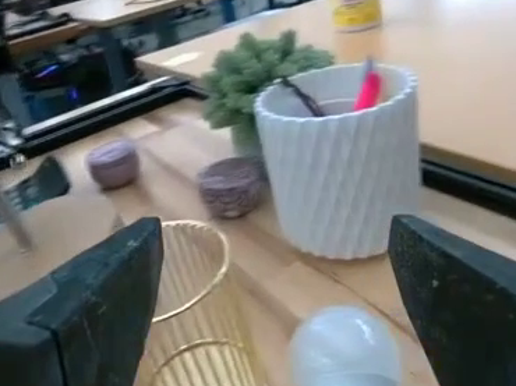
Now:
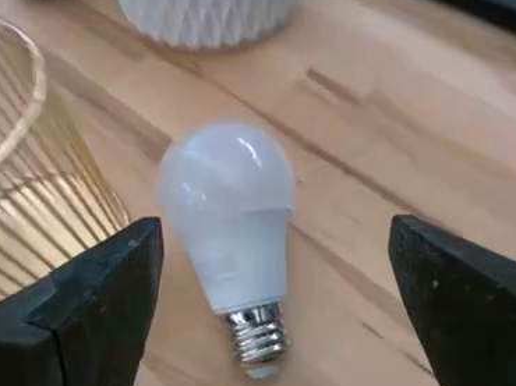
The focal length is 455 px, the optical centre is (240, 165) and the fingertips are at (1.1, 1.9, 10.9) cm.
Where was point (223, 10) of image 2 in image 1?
[355, 230]
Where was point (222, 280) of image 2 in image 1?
out of view
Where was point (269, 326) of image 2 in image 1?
out of view
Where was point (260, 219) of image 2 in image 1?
[368, 382]
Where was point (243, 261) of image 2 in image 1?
out of view
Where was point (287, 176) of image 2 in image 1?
[396, 357]
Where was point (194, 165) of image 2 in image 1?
[318, 335]
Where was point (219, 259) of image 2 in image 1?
out of view
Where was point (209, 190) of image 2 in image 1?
[329, 355]
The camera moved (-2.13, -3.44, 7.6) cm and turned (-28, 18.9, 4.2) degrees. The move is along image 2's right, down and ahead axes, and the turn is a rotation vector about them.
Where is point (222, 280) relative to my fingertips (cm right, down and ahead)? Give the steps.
Same point in image 1: out of view, so can't triangulate
Depth: about 16.5 cm
Right of the camera = (x - centre x) * depth / focal length = (222 - 240) * 16.5 / 455 = -0.7 cm
Down from the camera = (y - centre y) * depth / focal length = (280 - 165) * 16.5 / 455 = 4.2 cm
From the fingertips = (right, down, depth) - fingertips = (-0.7, 4.2, 16.5) - (1.1, 1.9, 10.9) = (-1.8, 2.3, 5.6) cm
Would closing now pinch that exact spot? no
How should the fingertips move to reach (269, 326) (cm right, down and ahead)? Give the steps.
Same point in image 1: out of view, so can't triangulate
Depth: about 16.3 cm
Right of the camera = (x - centre x) * depth / focal length = (269 - 240) * 16.3 / 455 = 1.0 cm
Down from the camera = (y - centre y) * depth / focal length = (326 - 165) * 16.3 / 455 = 5.8 cm
From the fingertips = (right, down, depth) - fingertips = (1.0, 5.8, 16.3) - (1.1, 1.9, 10.9) = (-0.1, 3.9, 5.4) cm
Would closing now pinch that exact spot? no
